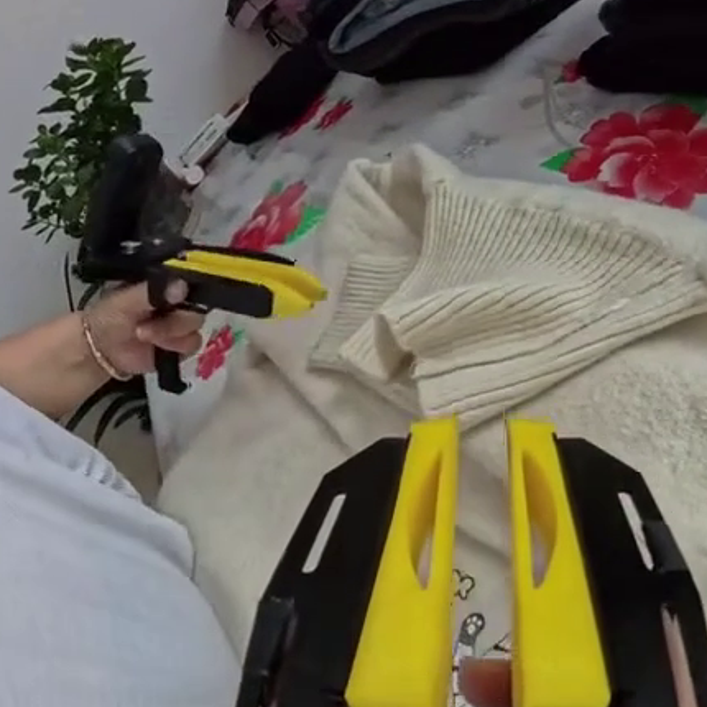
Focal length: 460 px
Operator: From this vantage point, how far off is pixel (196, 227)? Tell me briefly.
Robot: Pixel (196, 227) lies at roughly 1.222 metres from the camera.
Operator: Say which is nearer to the lens: pixel (173, 273) or pixel (254, 444). Tell me briefly.
Robot: Checking pixel (173, 273) against pixel (254, 444), the one with less depth is pixel (173, 273).
Operator: Can you see the plant? Write 1 for yes and 0 for no.
Robot: 1
